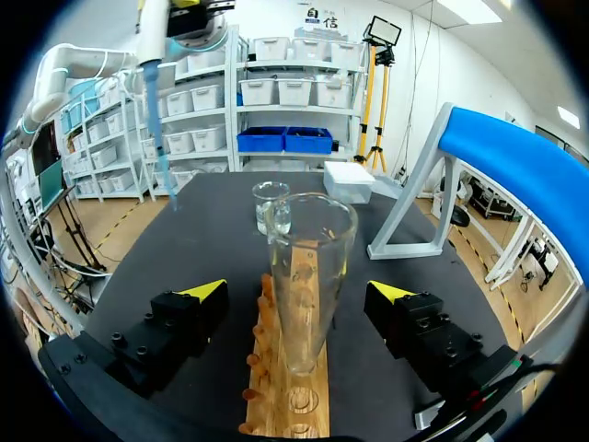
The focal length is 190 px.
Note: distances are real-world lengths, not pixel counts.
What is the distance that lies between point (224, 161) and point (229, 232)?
6.075 feet

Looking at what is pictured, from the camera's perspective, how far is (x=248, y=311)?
0.736ft

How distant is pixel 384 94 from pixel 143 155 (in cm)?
263.3

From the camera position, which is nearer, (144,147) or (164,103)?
(164,103)

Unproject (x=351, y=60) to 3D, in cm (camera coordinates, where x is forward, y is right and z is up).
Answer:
(122.5, 44.9, 132.0)

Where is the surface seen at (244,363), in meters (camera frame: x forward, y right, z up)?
(0.164, -0.060, -0.165)

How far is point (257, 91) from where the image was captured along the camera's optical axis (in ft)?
4.423

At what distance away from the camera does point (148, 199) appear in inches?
77.32

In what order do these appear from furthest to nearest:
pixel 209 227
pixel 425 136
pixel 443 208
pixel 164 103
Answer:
pixel 425 136
pixel 164 103
pixel 209 227
pixel 443 208

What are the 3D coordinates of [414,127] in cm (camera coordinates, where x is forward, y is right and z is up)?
(199.9, 149.8, 112.8)

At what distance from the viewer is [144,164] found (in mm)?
1669

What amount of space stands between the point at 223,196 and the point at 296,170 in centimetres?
156.0

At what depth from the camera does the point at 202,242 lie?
32.9 centimetres

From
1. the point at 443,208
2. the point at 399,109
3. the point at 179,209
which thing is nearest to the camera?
the point at 443,208

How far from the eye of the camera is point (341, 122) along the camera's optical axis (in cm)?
201.6

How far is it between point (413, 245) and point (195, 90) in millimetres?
1965

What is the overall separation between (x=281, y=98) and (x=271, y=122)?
0.680 metres

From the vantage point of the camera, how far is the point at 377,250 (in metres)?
0.304

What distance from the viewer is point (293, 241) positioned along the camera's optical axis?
0.236 ft

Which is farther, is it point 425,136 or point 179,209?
point 425,136

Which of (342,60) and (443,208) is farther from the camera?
(342,60)

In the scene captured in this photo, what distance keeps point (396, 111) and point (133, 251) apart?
257.1cm

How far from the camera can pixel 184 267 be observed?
0.900 ft
